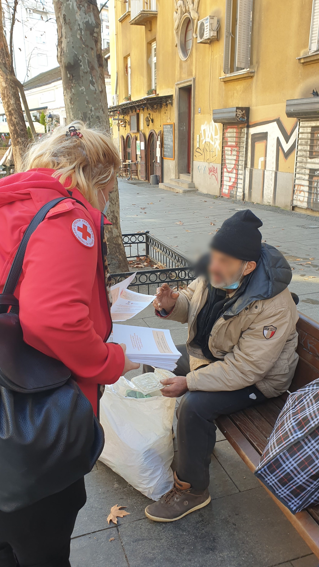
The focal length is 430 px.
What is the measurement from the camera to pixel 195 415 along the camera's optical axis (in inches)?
86.6

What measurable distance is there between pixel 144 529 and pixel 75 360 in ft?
4.61

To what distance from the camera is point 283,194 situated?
11.7 metres

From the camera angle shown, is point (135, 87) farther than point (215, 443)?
Yes

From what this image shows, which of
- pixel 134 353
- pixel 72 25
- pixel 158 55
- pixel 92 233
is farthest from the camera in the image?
pixel 158 55

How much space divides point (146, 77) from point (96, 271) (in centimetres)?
2183

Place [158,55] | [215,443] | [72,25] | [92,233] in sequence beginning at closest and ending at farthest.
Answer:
[92,233] < [215,443] < [72,25] < [158,55]

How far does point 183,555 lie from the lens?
205cm

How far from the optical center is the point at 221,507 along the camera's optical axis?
232 cm

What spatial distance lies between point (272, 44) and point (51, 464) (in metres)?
12.7

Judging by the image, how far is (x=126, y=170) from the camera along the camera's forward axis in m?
23.7

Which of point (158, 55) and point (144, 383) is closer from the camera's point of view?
point (144, 383)

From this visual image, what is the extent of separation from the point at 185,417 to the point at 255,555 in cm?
71

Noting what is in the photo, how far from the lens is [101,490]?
96.1 inches

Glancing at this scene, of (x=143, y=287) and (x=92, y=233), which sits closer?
(x=92, y=233)

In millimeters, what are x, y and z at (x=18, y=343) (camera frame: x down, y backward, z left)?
(163, -1167, 386)

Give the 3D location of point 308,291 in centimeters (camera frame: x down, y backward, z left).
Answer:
(10, -555, -193)

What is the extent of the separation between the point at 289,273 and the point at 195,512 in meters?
1.37

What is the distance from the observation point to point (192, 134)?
16799 millimetres

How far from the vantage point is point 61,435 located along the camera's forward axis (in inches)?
46.0

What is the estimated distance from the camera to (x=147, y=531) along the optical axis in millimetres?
2180

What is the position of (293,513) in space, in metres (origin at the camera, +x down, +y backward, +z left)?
(0.88, -1.63, -0.51)

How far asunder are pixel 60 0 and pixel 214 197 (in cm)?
1031
